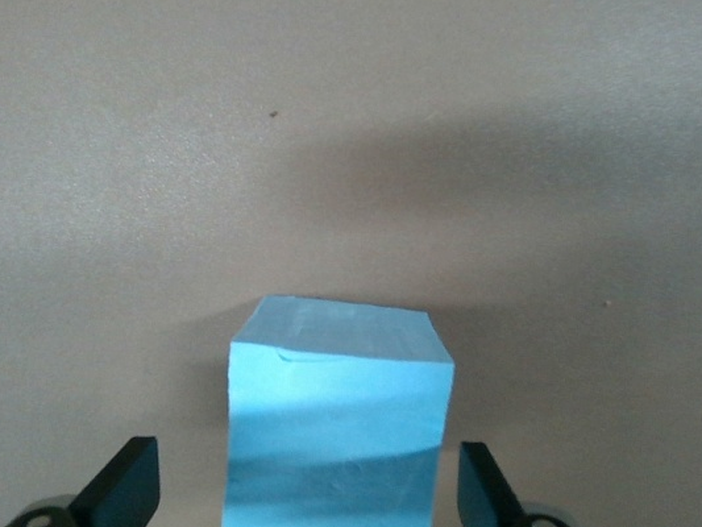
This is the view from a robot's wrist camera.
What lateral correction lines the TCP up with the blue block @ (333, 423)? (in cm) 0.8 right
